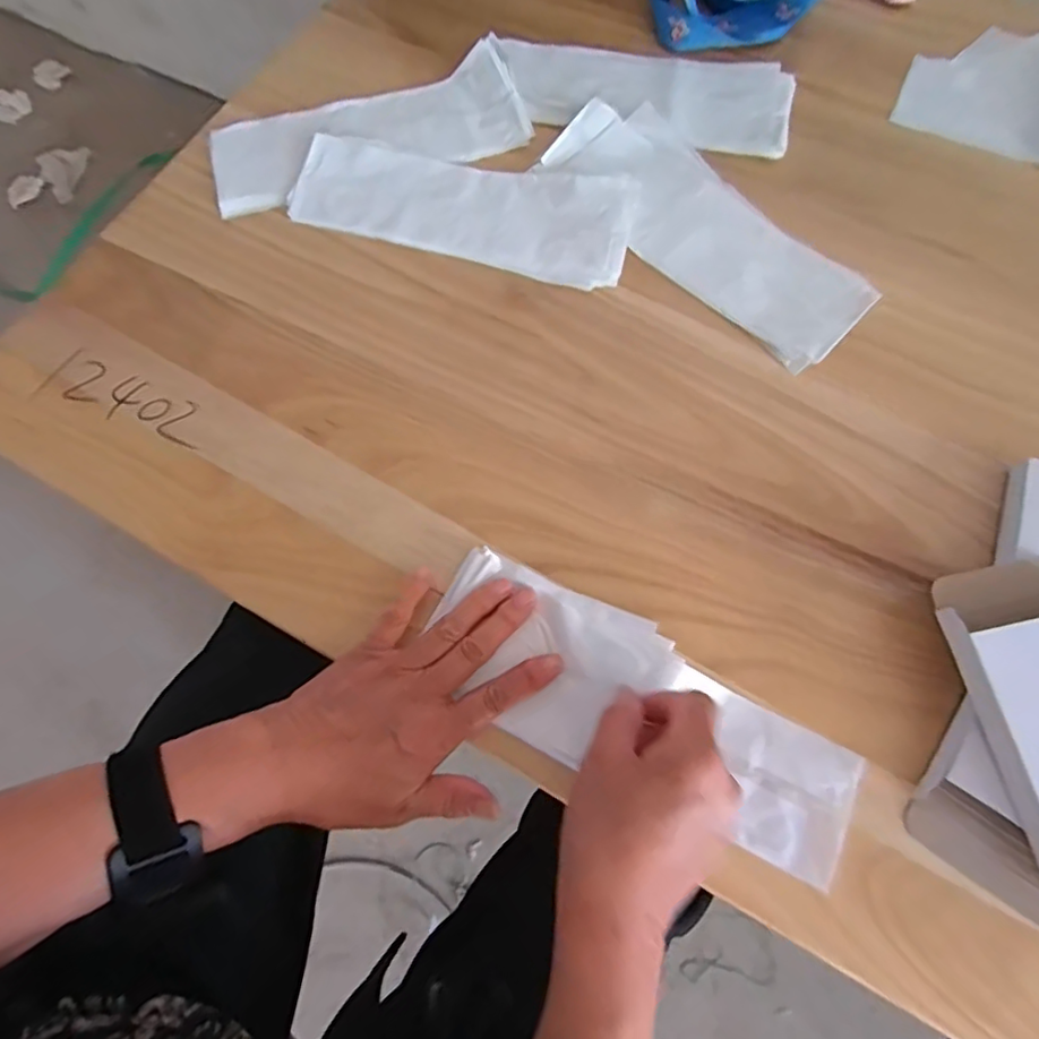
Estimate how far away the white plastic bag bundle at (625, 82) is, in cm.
52.0
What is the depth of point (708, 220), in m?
0.478
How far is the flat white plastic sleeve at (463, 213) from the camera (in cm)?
49.1
